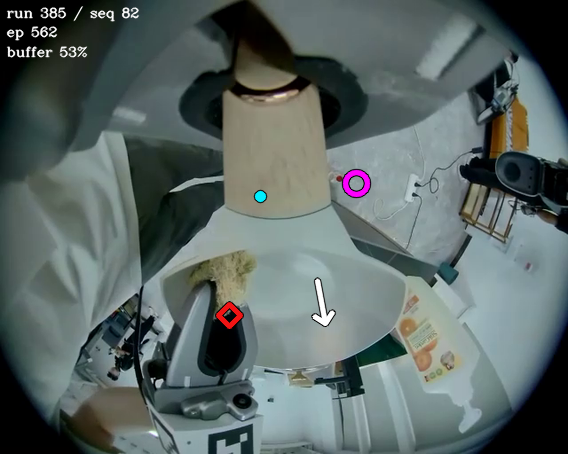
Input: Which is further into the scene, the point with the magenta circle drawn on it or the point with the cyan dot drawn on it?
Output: The point with the magenta circle drawn on it.
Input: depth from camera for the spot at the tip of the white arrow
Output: 21.0 cm.
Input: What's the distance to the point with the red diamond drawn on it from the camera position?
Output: 12.0 cm.
